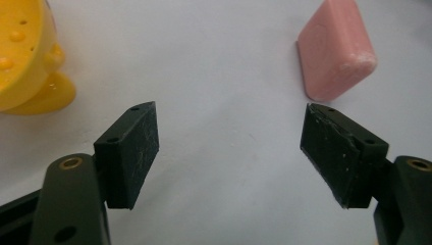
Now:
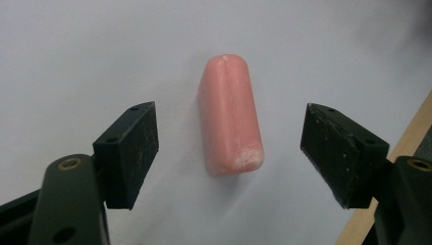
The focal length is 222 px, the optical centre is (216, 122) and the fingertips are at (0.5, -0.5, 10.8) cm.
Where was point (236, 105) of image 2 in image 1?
[354, 24]
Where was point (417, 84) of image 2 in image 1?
out of view
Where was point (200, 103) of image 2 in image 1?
[299, 45]
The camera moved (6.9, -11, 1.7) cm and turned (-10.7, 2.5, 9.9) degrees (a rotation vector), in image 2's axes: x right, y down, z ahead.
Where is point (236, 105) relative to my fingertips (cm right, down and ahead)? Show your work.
In image 1: (354, 24)
Lens distortion: small
Without the rotation = (354, 24) rotated by (10.7, -2.5, -9.9) degrees = (332, -52)
Disparity in y = -52 - 105 = -157 px
Pixels from centre = -52 - 122 = -174 px
Depth = (focal length * move down - pixels from centre * move ahead) / disparity = (222 * (-11) - (-174) * 1.7) / (-157) = (-2442 - (-295.8)) / (-157) = -2146.2 / (-157) = 13.7 cm
Right of the camera = (x - centre x) * depth / focal length = (236 - 216) * 13.7 / 222 = 1.2 cm
Down from the camera = (y - centre y) * depth / focal length = (105 - 122) * 13.7 / 222 = -1.0 cm
From the fingertips = (right, down, depth) - fingertips = (1.2, -1.0, 13.7) - (0.5, -0.5, 10.8) = (0.7, -0.5, 2.9) cm
Between the fingers? no
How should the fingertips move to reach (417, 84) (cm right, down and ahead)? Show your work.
In image 1: out of view, so can't triangulate
Estimated depth: about 24.2 cm
Right of the camera: about 22.2 cm
Down from the camera: about -4.2 cm
From the fingertips = (right, down, depth) - fingertips = (22.2, -4.2, 24.2) - (0.5, -0.5, 10.8) = (21.7, -3.7, 13.4) cm
Between the fingers? no
